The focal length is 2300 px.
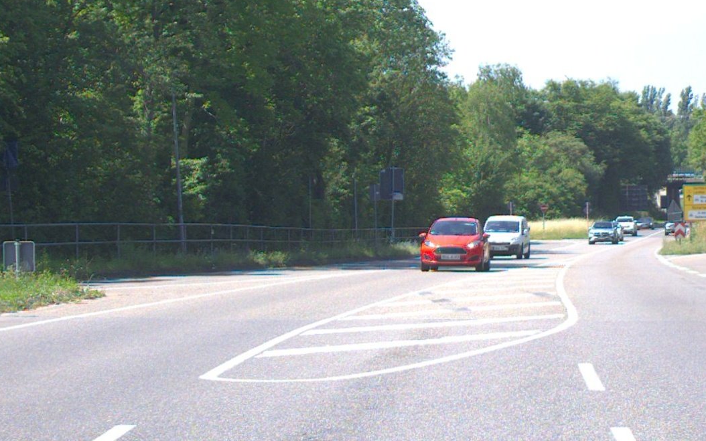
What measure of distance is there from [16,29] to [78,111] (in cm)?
843

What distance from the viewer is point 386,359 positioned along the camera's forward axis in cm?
2152

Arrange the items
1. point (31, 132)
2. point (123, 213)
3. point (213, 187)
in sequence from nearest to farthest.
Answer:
1. point (31, 132)
2. point (123, 213)
3. point (213, 187)

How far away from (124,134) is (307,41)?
47.4 ft

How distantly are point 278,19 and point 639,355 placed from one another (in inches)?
1943

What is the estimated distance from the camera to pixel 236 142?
75.9 metres

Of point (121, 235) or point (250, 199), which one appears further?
point (250, 199)

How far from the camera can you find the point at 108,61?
63.0m

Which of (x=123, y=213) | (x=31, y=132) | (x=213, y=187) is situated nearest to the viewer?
(x=31, y=132)

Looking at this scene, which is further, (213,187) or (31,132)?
(213,187)

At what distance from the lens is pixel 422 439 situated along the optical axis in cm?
1417

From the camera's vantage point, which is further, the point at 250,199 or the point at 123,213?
the point at 250,199

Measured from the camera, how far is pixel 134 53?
213 ft

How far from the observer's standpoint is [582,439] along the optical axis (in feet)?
46.7

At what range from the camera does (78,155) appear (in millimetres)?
60635

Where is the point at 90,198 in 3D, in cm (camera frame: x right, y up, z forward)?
(-695, 58, 6127)

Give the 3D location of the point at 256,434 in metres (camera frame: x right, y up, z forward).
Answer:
(-0.61, -1.34, 14.45)

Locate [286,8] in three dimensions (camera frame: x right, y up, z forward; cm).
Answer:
(-221, 699, 7630)

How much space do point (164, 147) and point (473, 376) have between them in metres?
47.0

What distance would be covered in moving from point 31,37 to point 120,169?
1330cm

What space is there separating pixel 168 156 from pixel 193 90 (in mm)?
2919

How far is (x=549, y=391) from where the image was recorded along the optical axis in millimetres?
17890

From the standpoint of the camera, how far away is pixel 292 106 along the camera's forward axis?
77.1 m
